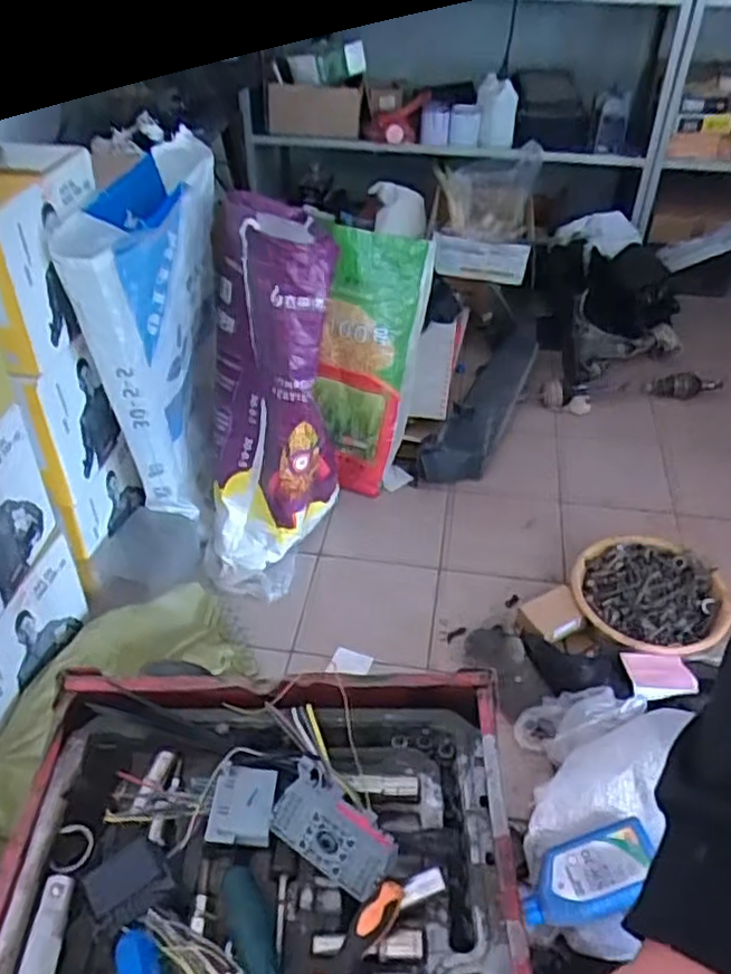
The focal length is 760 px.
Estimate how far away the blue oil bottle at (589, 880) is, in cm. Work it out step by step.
Edge pixels: (523, 900), (653, 857)
Physical size ≈ 22.1 cm
Size in pixels = √((653 − 523)² + (900 − 857)²) = 137 px
Depth = focal length × physical size ÷ size in pixels = 760 × 22.1 ÷ 137 = 122.6 cm
